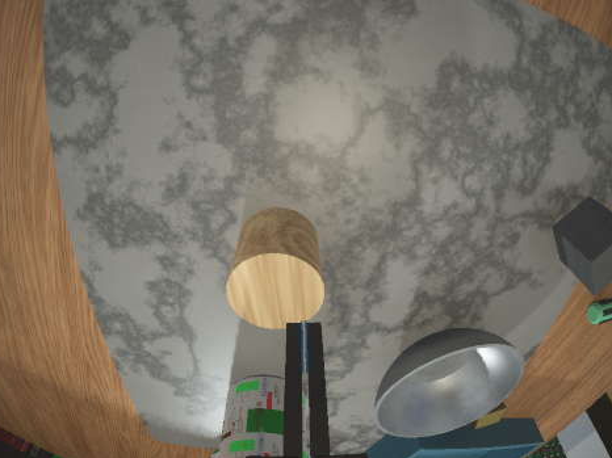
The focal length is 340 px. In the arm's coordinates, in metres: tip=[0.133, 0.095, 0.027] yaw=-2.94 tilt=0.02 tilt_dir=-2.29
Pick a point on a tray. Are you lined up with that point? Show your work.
Tray: at (457, 440)
Where the gripper would land: (303, 318)
Offset right in the image ≈ 0.158 m
Offset up in the image ≈ -0.210 m
Image right, in the arm's axes = (cos(yaw), sin(yaw)) = (cos(-2.94), sin(-2.94)) = (-0.980, -0.200)
Image up, in the arm's axes = (-sin(yaw), cos(yaw)) = (0.200, -0.980)
Move = offset right × image right + offset up × image up = 0.158 × (-0.980, -0.200) + (-0.210) × (0.200, -0.980) = (-0.197, 0.174) m
Target = tip + move = (0.133, 0.095) + (-0.197, 0.174) = (-0.064, 0.269) m
Length of the move = √((-0.197)² + 0.174²) = 0.263 m
Lined up (within 0.02 m)? 0.263 ≥ 0.02, so no
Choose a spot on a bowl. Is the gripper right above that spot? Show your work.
Bowl: at (445, 382)
Where the gripper would land: (303, 318)
Offset right in the image ≈ 0.125 m
Offset up in the image ≈ -0.127 m
Image right, in the arm's axes = (cos(yaw), sin(yaw)) = (cos(-2.94), sin(-2.94)) = (-0.980, -0.200)
Image up, in the arm's axes = (-sin(yaw), cos(yaw)) = (0.200, -0.980)
Move = offset right × image right + offset up × image up = 0.125 × (-0.980, -0.200) + (-0.127) × (0.200, -0.980) = (-0.148, 0.099) m
Target = tip + move = (0.133, 0.095) + (-0.148, 0.099) = (-0.015, 0.194) m
Length of the move = √((-0.148)² + 0.099²) = 0.178 m
Lined up (within 0.02 m)? 0.178 ≥ 0.02, so no
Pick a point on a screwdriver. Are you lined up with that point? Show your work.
Screwdriver: at (610, 309)
Where the gripper would land: (303, 318)
Offset right in the image ≈ 0.287 m
Offset up in the image ≈ -0.057 m, ignoring height (the point only appears above the landing spot because of the viewpoint)
Image right, in the arm's axes = (cos(yaw), sin(yaw)) = (cos(-2.94), sin(-2.94)) = (-0.980, -0.200)
Image up, in the arm's axes = (-sin(yaw), cos(yaw)) = (0.200, -0.980)
Move = offset right × image right + offset up × image up = 0.287 × (-0.980, -0.200) + (-0.057) × (0.200, -0.980) = (-0.293, -0.002) m
Target = tip + move = (0.133, 0.095) + (-0.293, -0.002) = (-0.160, 0.093) m
Length of the move = √((-0.293)² + (-0.002)²) = 0.293 m
Lined up (within 0.02 m)? 0.293 ≥ 0.02, so no
